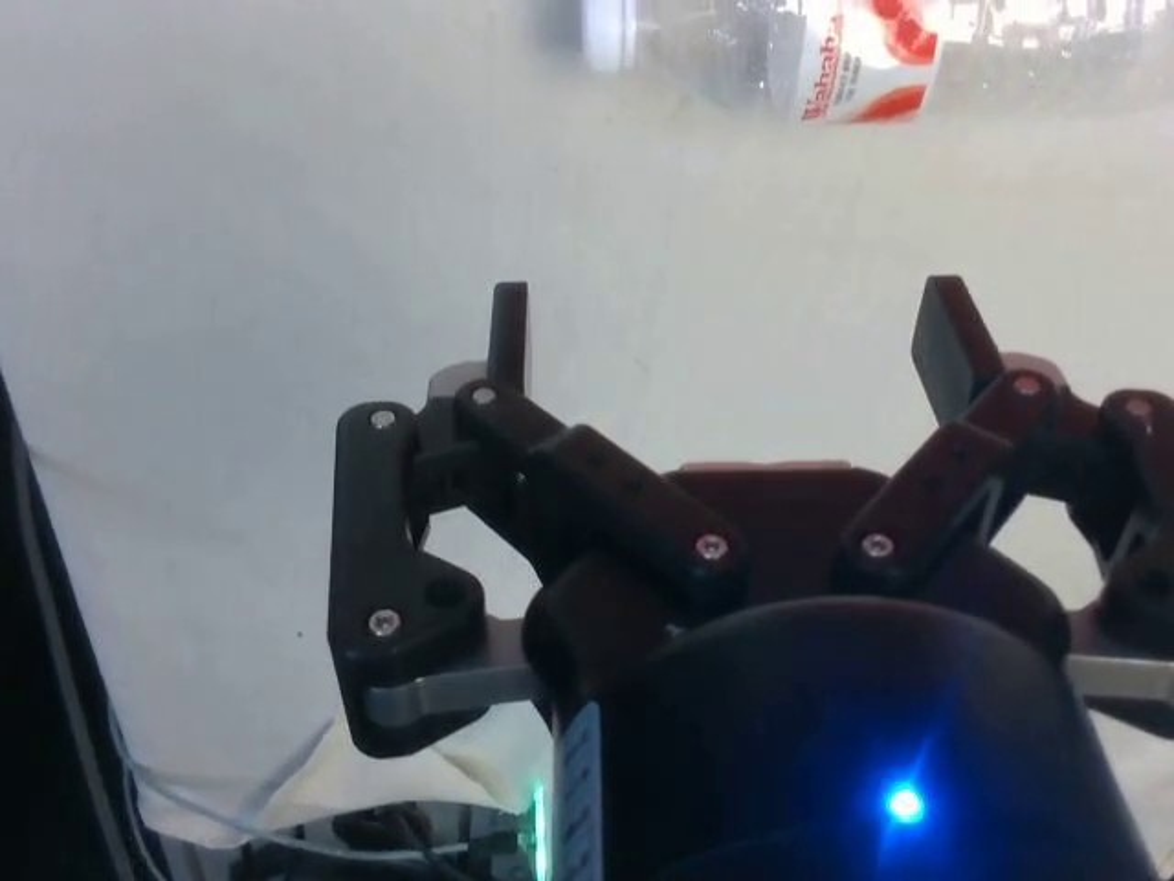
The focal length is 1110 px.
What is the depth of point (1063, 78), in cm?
39.1
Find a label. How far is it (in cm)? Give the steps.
Position in the image: (870, 59)
Opposite edges: (800, 61), (938, 61)
Apparent span = 938 - 800 = 138 px
Actual span ≈ 4.7 cm
Depth = focal length · actual span / apparent span = 1110 · 4.7 / 138 = 37.8 cm
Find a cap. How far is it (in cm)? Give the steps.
Position in the image: (617, 50)
Opposite edges: (584, 36), (635, 36)
Apparent span = 635 - 584 = 51 px
Actual span ≈ 1.8 cm
Depth = focal length · actual span / apparent span = 1110 · 1.8 / 51 = 39.2 cm
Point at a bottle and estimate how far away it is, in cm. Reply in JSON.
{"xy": [804, 59], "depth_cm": 38.1}
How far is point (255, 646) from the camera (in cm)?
68.1
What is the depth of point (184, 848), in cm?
83.7
